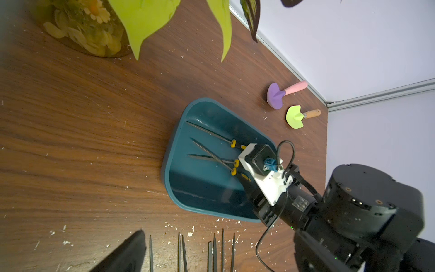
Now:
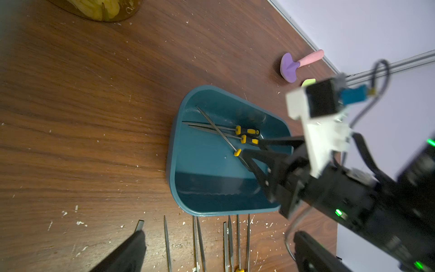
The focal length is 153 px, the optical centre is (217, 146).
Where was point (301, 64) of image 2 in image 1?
[287, 92]
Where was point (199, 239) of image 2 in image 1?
[183, 258]
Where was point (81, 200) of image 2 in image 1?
[69, 220]
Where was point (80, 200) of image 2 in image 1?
[68, 219]
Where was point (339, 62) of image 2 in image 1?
[322, 90]
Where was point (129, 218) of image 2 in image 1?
[116, 237]
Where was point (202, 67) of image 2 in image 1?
[194, 95]
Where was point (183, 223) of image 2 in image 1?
[169, 242]
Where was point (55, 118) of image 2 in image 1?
[53, 142]
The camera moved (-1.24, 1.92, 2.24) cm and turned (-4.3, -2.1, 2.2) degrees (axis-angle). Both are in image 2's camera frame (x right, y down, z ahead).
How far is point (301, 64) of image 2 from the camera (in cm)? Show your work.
In image 1: (287, 92)
Lens distortion: small, but non-square pixels can throw off triangulation
Depth by eye ≈ 45.9 cm
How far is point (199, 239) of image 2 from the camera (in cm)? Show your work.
In image 1: (183, 258)
Lens distortion: small, but non-square pixels can throw off triangulation
Depth by eye ≈ 27.2 cm
